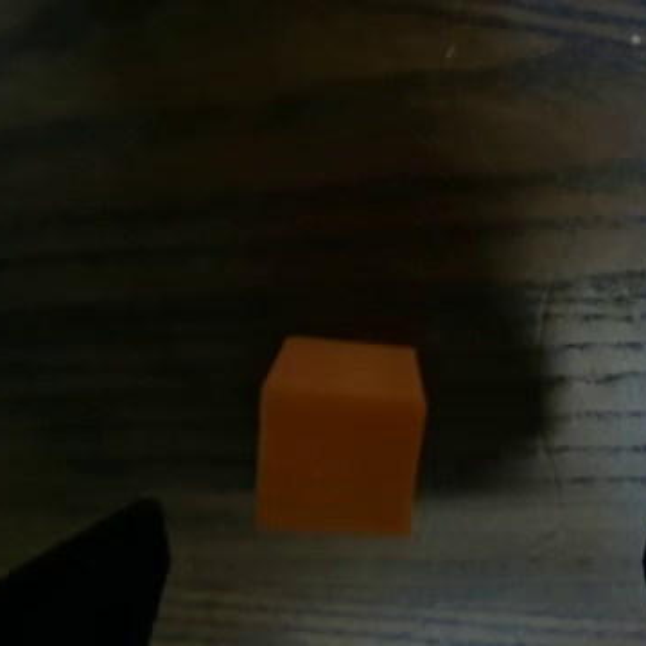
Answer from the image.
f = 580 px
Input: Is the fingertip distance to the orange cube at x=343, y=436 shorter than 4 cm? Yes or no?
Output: Yes.
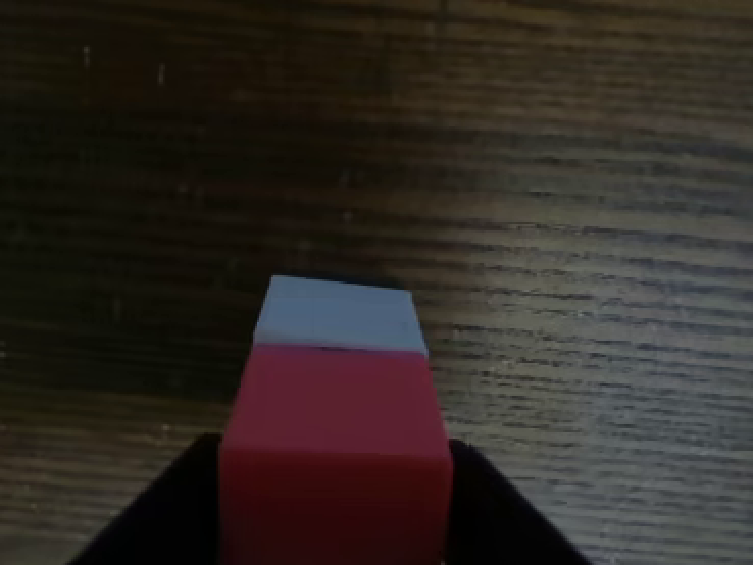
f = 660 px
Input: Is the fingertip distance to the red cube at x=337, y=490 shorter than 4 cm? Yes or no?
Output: Yes.
